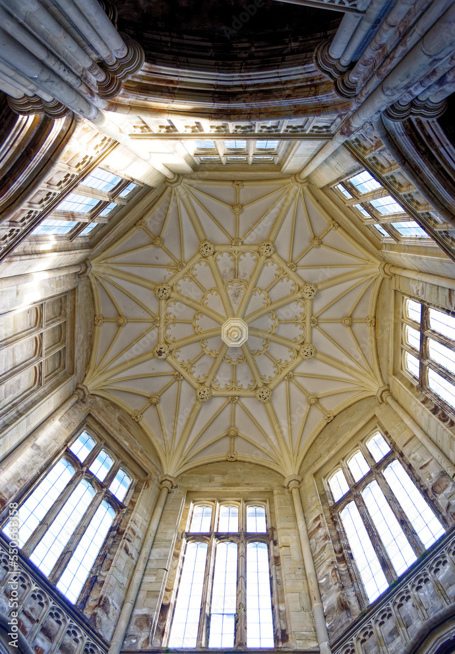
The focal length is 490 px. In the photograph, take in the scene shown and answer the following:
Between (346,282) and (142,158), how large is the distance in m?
10.3

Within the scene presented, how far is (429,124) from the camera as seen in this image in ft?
30.5

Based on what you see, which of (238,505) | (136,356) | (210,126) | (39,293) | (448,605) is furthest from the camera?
(136,356)

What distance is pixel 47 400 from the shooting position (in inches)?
594

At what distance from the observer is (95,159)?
39.6ft

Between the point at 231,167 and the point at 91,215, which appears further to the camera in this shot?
the point at 231,167

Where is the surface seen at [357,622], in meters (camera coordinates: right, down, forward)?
(3.07, 7.02, 11.49)

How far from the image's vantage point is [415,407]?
1543 centimetres

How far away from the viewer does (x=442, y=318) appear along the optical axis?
14.2 metres

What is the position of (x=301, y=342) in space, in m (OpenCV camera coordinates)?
(3.41, 0.71, 22.31)

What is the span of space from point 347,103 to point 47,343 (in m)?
11.5

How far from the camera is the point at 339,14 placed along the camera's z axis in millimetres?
11155

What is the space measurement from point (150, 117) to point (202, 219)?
9375 millimetres

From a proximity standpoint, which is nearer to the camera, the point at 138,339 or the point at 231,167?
the point at 231,167

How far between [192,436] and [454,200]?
15.2 m

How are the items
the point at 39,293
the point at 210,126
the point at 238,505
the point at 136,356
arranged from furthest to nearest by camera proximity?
the point at 136,356, the point at 238,505, the point at 39,293, the point at 210,126

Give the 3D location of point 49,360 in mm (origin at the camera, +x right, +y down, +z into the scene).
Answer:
(-6011, 1126, 16413)

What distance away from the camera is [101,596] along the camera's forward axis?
508 inches

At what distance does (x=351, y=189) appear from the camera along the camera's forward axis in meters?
15.9

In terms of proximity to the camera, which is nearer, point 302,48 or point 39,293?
point 302,48

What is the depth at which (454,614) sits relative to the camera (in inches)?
376

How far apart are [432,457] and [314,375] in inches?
336

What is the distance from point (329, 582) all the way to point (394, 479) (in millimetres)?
3564
